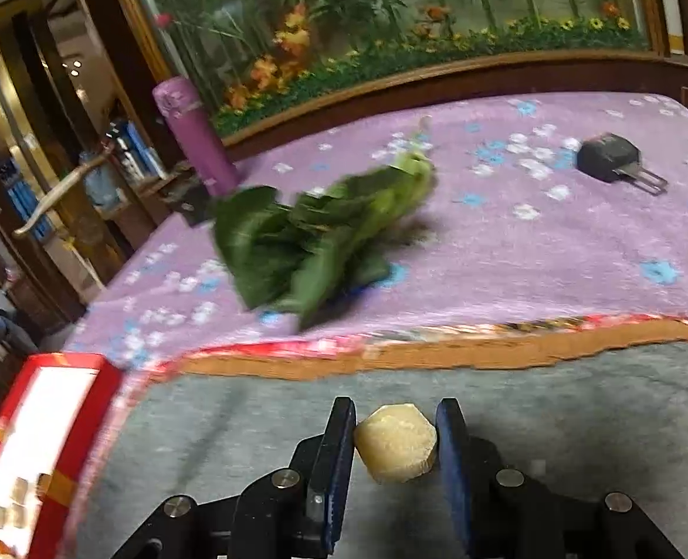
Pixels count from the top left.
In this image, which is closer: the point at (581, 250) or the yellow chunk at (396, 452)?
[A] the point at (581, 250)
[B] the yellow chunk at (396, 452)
B
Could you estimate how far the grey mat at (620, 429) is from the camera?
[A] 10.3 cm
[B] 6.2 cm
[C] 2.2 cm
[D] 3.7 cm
A
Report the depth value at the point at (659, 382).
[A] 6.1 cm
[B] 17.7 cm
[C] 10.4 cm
C
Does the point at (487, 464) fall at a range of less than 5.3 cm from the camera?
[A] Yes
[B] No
B
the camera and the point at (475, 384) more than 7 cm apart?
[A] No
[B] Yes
B
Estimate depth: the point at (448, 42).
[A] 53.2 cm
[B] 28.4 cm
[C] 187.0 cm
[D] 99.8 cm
D
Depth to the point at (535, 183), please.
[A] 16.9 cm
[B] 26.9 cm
B
